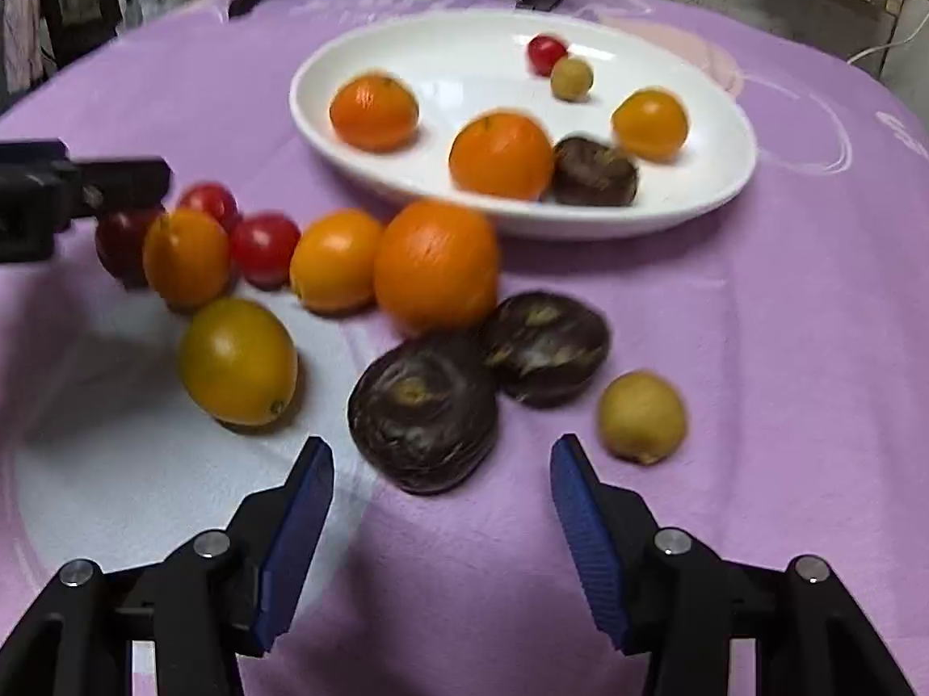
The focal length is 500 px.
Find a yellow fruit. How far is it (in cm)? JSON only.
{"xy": [238, 360], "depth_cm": 13.4}
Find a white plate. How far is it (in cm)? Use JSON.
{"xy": [462, 65], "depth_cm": 31.1}
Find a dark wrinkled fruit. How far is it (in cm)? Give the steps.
Location: (422, 408)
Endpoints: (358, 448), (493, 384)
Span in the image = √((493 - 358)² + (448 - 384)²) = 149 px
Real span ≈ 4.2 cm
Depth = focal length × real span / span in the image = 500 × 4.2 / 149 = 14.1 cm
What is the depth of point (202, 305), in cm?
18.1
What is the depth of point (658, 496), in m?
0.14
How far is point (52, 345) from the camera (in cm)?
17.1
